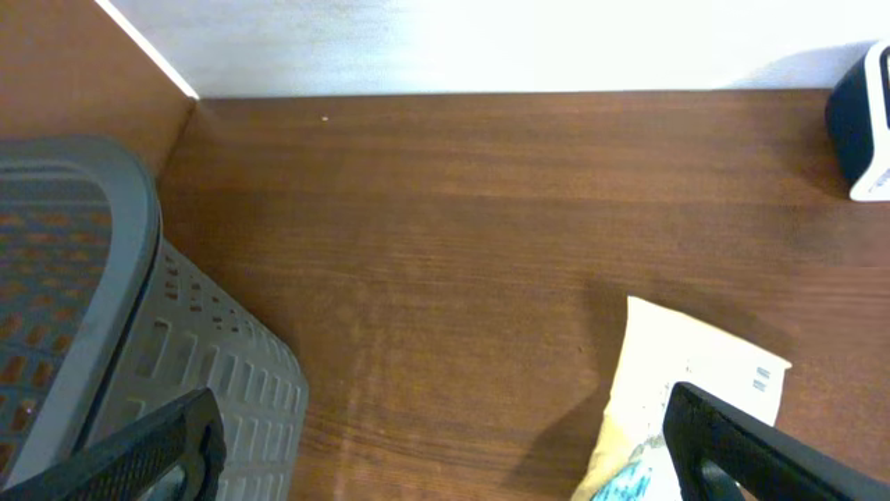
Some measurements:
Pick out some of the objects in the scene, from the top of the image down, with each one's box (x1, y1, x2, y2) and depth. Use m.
gray plastic basket: [0, 136, 307, 500]; 0.170 m
white plastic packet: [572, 296, 791, 501]; 0.355 m

